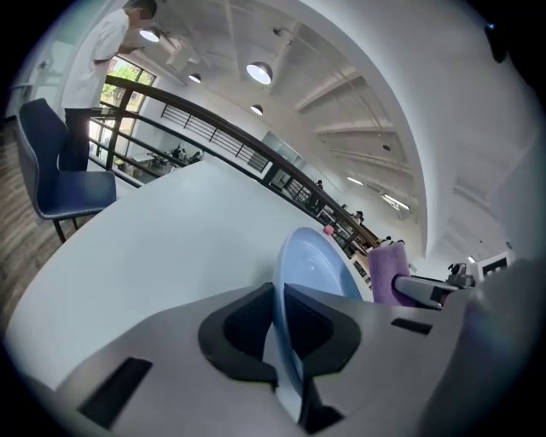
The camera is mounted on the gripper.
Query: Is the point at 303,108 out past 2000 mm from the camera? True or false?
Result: True.
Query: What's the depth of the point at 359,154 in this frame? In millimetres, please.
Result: 4278 mm.
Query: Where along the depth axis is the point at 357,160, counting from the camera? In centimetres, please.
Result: 482.8 cm.
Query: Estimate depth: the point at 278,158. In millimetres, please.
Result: 865 mm.
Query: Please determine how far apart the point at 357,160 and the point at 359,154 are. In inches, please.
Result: 23.8 in.
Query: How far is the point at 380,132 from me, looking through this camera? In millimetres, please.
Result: 2553 mm.
